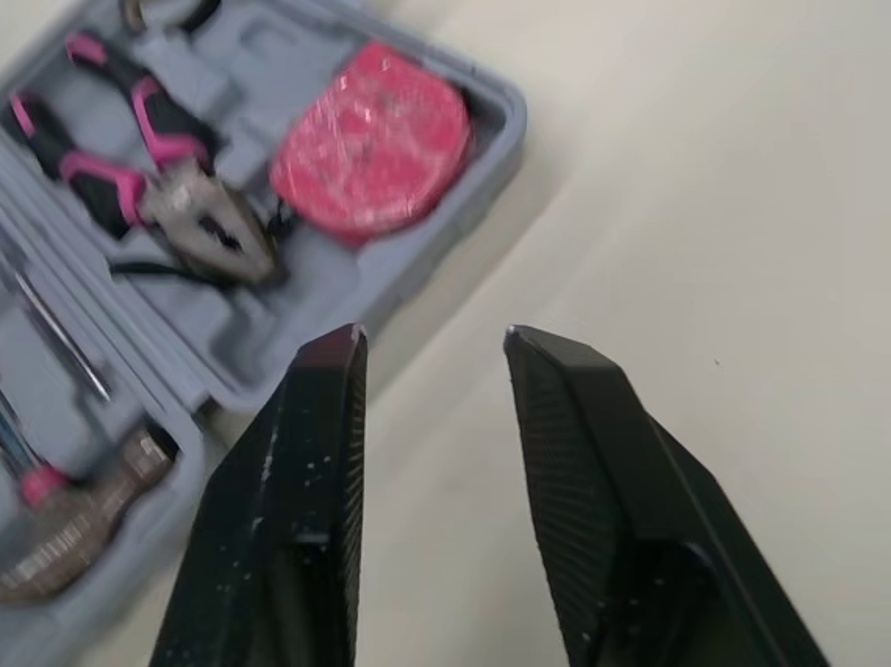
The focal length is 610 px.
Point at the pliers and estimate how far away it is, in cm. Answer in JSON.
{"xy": [219, 241], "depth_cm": 17.7}
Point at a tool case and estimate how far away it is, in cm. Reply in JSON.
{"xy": [183, 347], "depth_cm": 17.3}
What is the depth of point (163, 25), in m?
0.23
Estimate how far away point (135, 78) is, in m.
0.21
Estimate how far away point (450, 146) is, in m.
0.16
